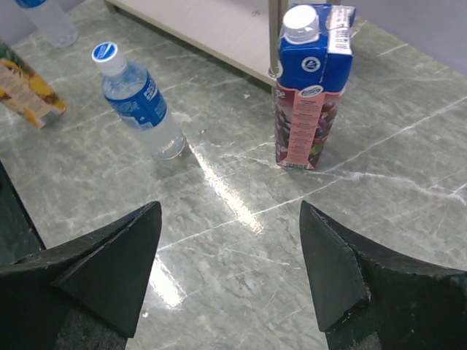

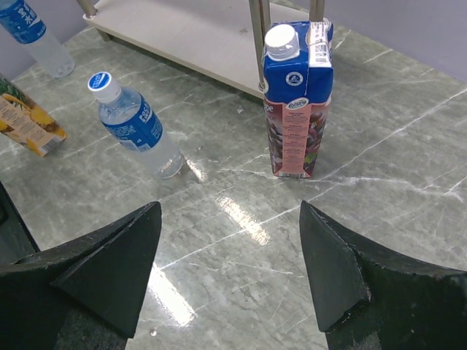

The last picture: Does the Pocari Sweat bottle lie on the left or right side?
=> left
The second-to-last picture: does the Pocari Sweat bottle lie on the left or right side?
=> left
